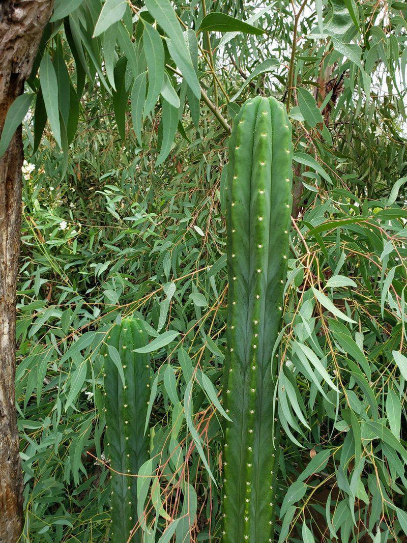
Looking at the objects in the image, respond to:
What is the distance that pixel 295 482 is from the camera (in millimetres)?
879

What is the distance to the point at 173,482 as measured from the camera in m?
0.92

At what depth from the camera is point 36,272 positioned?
1554 mm

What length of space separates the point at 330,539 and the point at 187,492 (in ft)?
0.92

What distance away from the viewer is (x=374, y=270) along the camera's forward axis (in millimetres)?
1186

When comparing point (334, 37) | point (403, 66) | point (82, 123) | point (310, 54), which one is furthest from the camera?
point (82, 123)

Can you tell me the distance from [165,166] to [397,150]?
41.2 inches

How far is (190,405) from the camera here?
87 cm

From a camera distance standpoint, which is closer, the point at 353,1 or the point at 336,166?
the point at 353,1

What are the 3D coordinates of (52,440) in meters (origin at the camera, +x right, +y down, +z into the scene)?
(-0.39, 0.44, 1.25)

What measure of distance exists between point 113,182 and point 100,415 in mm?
1779

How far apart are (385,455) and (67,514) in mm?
977

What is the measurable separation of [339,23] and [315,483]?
1298 mm

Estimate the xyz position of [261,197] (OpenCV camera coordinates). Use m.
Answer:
(0.10, -0.13, 0.82)

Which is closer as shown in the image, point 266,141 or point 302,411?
point 266,141

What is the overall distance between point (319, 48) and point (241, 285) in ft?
3.48

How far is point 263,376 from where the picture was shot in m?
0.83

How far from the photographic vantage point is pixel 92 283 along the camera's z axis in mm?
2693

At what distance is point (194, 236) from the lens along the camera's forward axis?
1477 millimetres

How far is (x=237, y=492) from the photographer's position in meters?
0.83

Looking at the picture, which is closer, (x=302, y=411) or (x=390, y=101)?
(x=302, y=411)

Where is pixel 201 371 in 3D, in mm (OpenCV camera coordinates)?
(-3, 180, 866)

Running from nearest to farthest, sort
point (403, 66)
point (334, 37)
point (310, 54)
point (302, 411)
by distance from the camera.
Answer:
1. point (334, 37)
2. point (302, 411)
3. point (403, 66)
4. point (310, 54)
